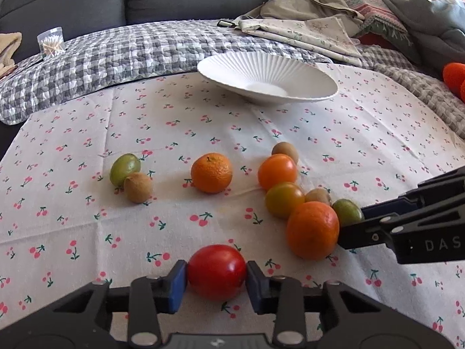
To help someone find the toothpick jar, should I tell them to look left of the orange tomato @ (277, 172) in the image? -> Yes
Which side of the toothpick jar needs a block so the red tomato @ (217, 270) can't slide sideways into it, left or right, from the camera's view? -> Right
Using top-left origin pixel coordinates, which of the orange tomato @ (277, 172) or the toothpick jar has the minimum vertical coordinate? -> The toothpick jar
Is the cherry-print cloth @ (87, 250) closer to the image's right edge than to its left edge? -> No
